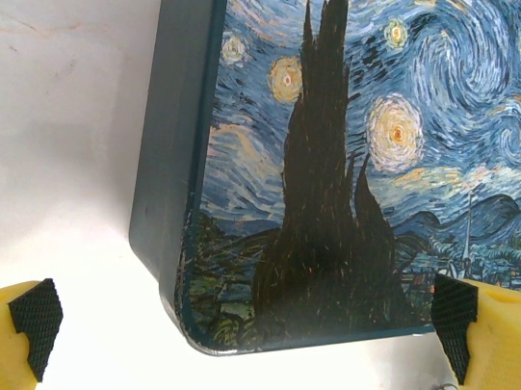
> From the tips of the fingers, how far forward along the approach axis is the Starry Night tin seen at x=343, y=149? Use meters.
0.025 m.
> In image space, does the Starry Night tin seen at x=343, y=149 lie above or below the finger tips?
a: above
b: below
a
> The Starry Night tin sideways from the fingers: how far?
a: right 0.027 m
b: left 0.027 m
a
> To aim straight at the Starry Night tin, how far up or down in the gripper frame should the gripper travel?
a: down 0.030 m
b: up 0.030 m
b
